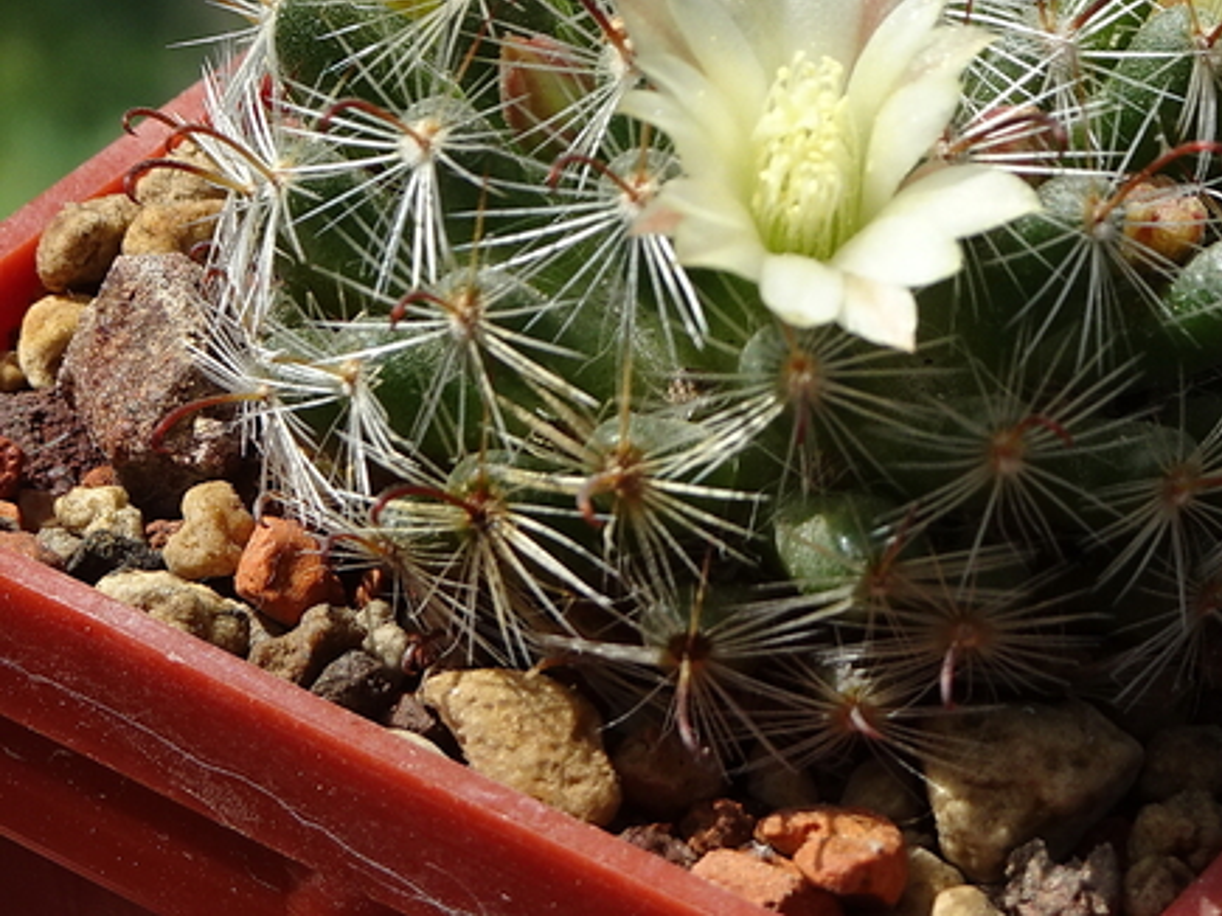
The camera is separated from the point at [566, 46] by 18.4 centimeters.
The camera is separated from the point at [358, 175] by 18.6 centimeters.
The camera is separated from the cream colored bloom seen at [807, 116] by 17.2 centimeters.
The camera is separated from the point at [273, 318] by 19.1 centimeters.
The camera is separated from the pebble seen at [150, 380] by 19.8 centimeters.
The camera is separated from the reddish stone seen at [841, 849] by 17.7 centimeters.
